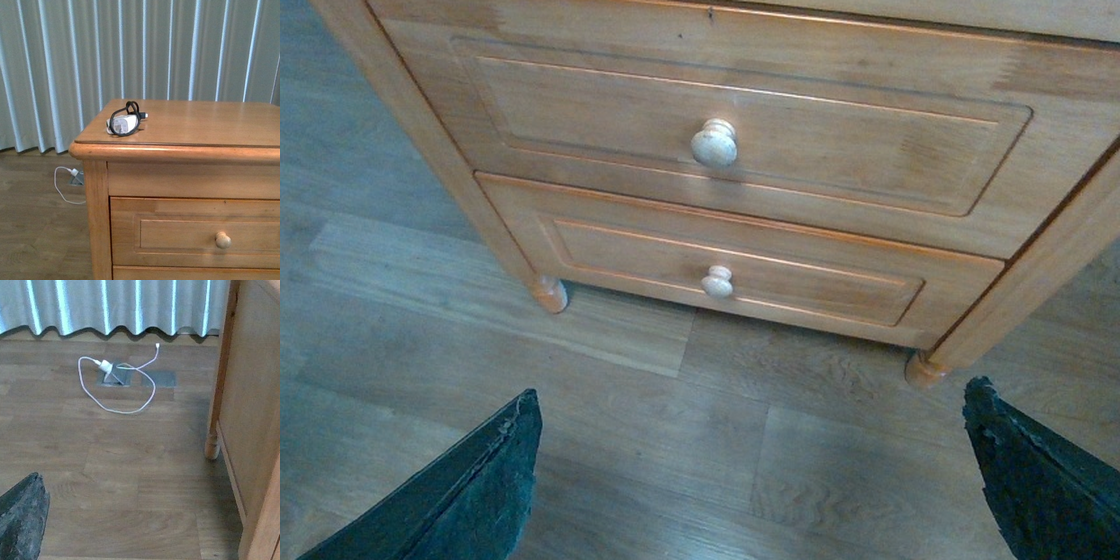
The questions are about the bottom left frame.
Prompt: The surface at (160, 358) or the wood-plank floor near (2, 438), which one's closer?
Response: the wood-plank floor near (2, 438)

Prompt: Guess how far the surface at (137, 466) is from the lens. [meters]
Response: 0.902 meters

Prompt: How far away from the viewer does the surface at (20, 449) sit in meters?
Response: 0.955 meters

Prompt: Estimate the distance from the camera to the surface at (267, 422). [meters]
Response: 0.451 meters

Prompt: In the actual world, the wood-plank floor near (2, 438) is how far from the surface at (137, 466) in meters?
Response: 0.382 meters

Prompt: I'm wondering how far the surface at (20, 449) is from the surface at (275, 468). [meters]
Response: 0.713 meters

Prompt: Can you tell how far the surface at (228, 401) is from the camera in meters?
Response: 0.724 meters

Prompt: Is the surface at (275, 468) more remote from the camera than the surface at (170, 297)?
Response: nope

